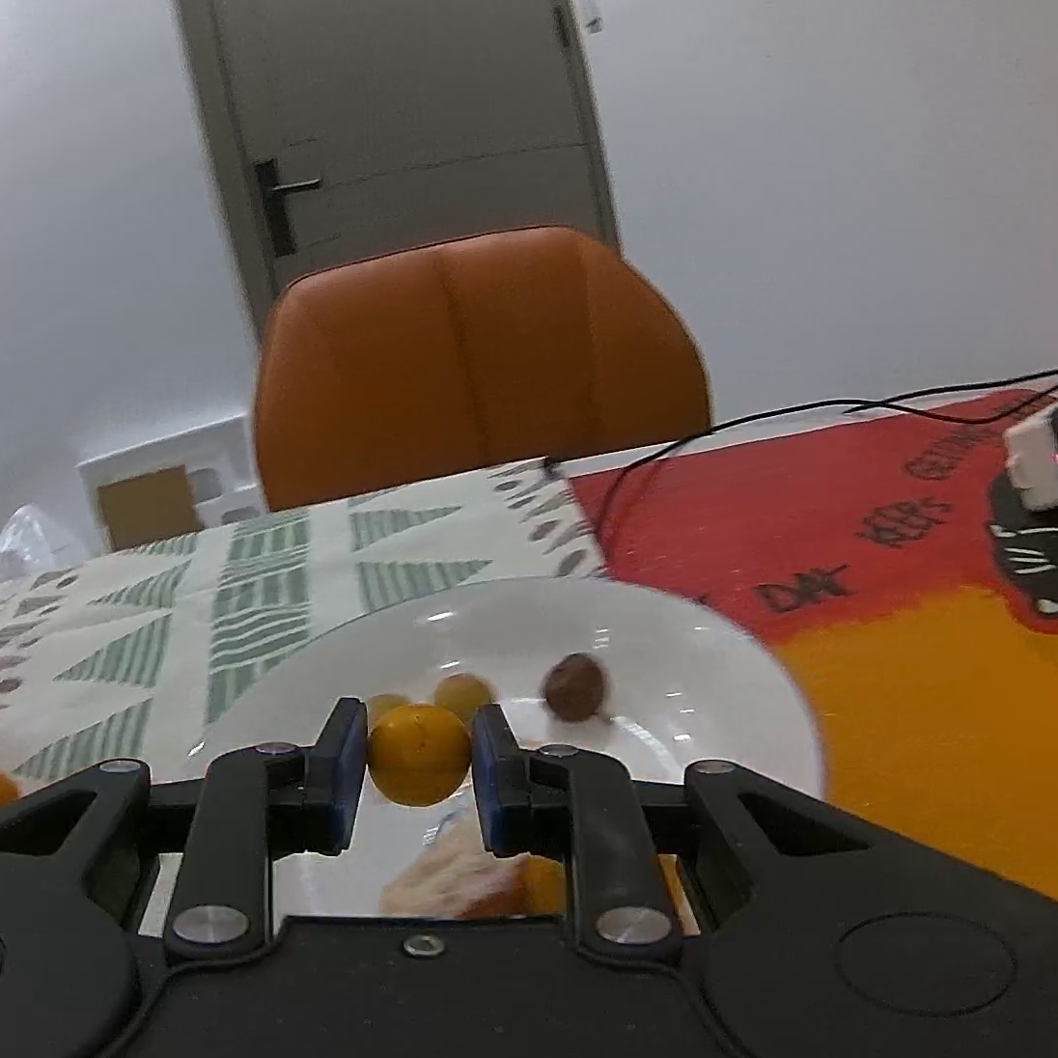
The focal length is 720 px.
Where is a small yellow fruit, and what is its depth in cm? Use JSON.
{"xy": [416, 750], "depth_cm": 12.3}
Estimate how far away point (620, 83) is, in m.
1.247
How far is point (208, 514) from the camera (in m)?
1.732
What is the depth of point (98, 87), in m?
1.307
